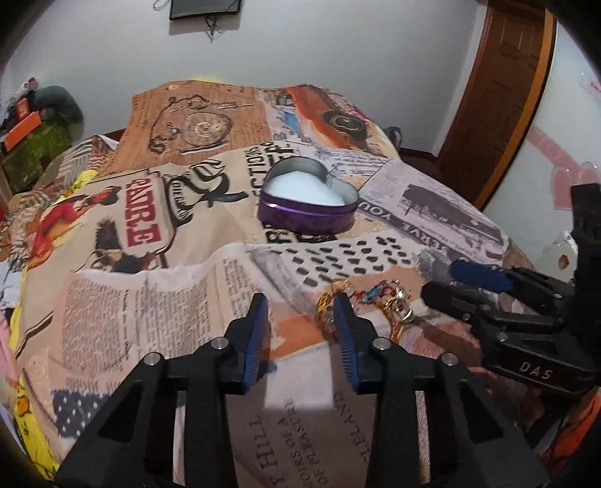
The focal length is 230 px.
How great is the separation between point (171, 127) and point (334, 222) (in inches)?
19.20

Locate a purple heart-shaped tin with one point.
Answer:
(306, 199)

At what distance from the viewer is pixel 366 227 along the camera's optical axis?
0.241 metres

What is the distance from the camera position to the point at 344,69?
1.209 m

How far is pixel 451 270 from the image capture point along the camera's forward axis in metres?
0.168

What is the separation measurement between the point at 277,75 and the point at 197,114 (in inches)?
38.60

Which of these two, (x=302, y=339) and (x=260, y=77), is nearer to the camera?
(x=302, y=339)

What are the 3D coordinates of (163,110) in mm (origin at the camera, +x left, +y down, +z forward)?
(355, -340, 448)

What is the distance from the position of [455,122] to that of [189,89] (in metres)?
2.110

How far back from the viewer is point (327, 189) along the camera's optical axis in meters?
0.249

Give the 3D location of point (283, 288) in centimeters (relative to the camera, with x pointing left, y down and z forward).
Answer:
(1.3, 3.4, 16.6)

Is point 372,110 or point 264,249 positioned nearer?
point 264,249

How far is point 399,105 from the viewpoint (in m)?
1.495

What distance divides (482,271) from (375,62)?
1.690 metres

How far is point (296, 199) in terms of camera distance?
0.223 m

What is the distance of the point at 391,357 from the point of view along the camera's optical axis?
0.069m

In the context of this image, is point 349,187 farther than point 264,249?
Yes

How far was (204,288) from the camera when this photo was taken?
16.0cm

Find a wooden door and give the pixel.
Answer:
(496, 94)
